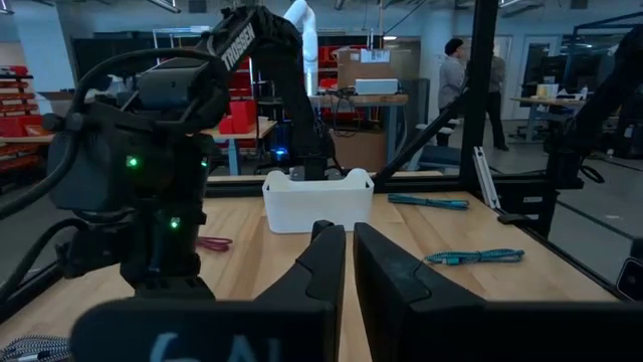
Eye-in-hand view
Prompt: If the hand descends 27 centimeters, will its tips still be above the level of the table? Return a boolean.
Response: false

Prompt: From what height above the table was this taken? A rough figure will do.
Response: roughly 26 centimeters

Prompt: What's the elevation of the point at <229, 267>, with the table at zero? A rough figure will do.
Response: roughly 0 centimeters

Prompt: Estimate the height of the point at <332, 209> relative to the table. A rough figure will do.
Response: roughly 4 centimeters

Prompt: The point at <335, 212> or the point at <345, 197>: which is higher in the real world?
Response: the point at <345, 197>

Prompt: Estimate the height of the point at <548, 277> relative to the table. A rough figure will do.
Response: roughly 0 centimeters

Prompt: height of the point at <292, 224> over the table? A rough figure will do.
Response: roughly 2 centimeters

